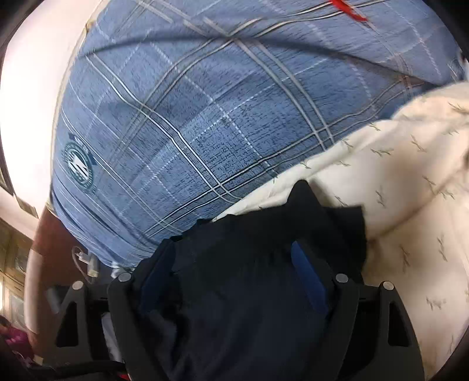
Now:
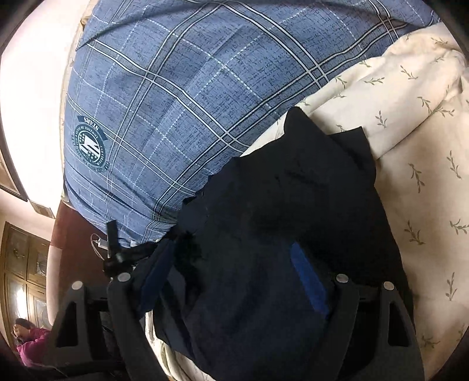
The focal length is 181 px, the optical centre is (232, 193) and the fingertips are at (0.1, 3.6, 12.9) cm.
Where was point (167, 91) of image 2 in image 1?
[162, 130]
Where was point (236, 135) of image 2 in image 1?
[229, 188]
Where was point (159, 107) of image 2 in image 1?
[151, 145]
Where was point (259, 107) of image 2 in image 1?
[258, 164]
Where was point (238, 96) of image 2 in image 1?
[237, 150]
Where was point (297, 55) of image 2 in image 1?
[307, 114]
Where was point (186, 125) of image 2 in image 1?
[178, 169]
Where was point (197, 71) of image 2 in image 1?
[195, 114]
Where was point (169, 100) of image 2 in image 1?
[163, 140]
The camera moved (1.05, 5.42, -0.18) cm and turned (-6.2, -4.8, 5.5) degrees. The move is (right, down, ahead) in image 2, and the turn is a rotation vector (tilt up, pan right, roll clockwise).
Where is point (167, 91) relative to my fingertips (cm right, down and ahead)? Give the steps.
In image 1: (162, 130)
Lens distortion: too large to triangulate
Depth by eye ≈ 24.6 cm
Right of the camera ≈ -10.5 cm
Down from the camera ≈ -16.6 cm
Offset = (right, down, depth) - fingertips = (-10.5, -16.6, 24.6) - (0.1, 3.6, 12.9) = (-10.6, -20.2, 11.7) cm
If I closed now, would that point be between the fingertips? no
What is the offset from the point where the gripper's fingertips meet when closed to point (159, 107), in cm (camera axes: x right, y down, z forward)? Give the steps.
In image 1: (151, 145)
Lens distortion: too large to triangulate
Depth by eye ≈ 26.9 cm
Right of the camera ≈ -12.7 cm
Down from the camera ≈ -14.9 cm
Offset = (right, down, depth) - fingertips = (-12.7, -14.9, 26.9) - (0.1, 3.6, 12.9) = (-12.8, -18.5, 14.0) cm
If I closed now, would that point be between the fingertips? no
